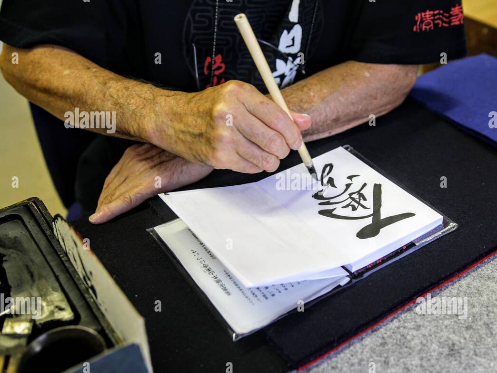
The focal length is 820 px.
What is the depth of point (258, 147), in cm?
92.5
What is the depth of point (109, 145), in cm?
120.2
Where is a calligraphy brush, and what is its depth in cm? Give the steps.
Pixel: (269, 80)
Endpoints: (238, 14), (316, 177)
Apparent size = √((316 - 238)² + (177 - 14)²) = 181 px
Physical size ≈ 20.3 cm
Distance from the camera = focal length × physical size / apparent size = 820 × 20.3 / 181 = 92.0 cm
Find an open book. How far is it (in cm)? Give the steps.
Pixel: (290, 236)
Endpoints: (179, 261), (429, 206)
Apparent size = √((429 - 179)² + (261 - 206)²) = 256 px
Physical size ≈ 27.6 cm
Distance from the camera = focal length × physical size / apparent size = 820 × 27.6 / 256 = 88.4 cm
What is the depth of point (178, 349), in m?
0.793
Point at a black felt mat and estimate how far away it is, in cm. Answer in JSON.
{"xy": [357, 306], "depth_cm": 82.6}
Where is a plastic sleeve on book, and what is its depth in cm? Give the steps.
Pixel: (352, 276)
Endpoints: (198, 294), (453, 222)
Apparent size = √((453 - 198)² + (294 - 222)²) = 265 px
Physical size ≈ 28.5 cm
Distance from the camera = focal length × physical size / apparent size = 820 × 28.5 / 265 = 88.2 cm
